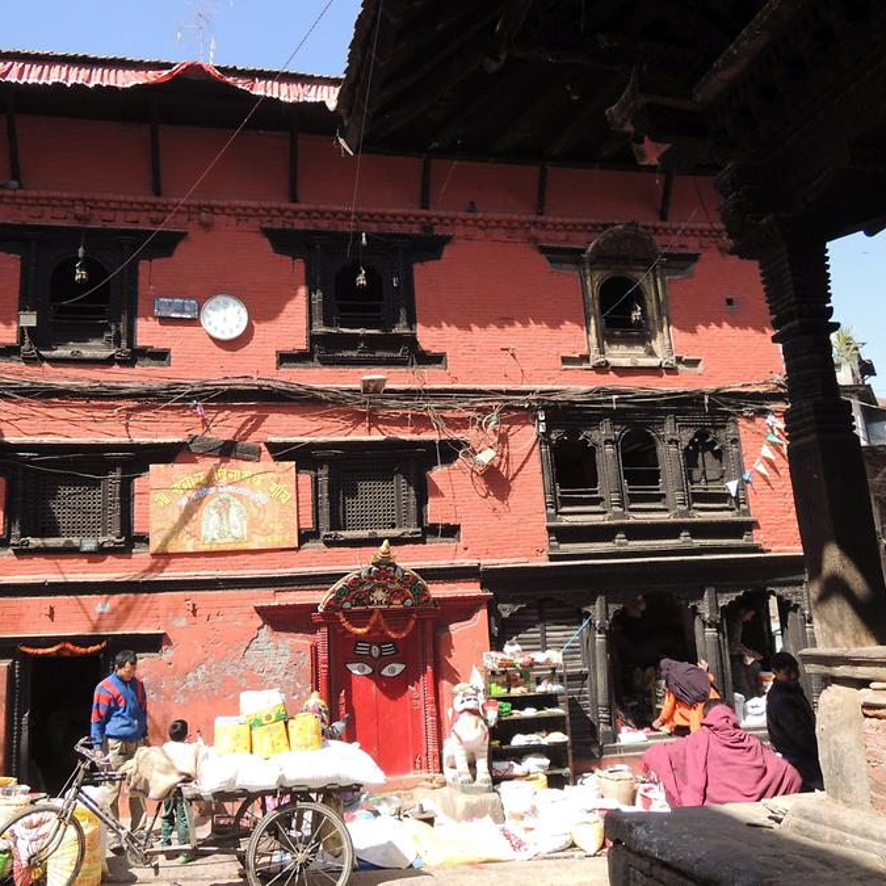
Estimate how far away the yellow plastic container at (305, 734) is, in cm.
724.6
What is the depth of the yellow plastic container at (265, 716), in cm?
724.6
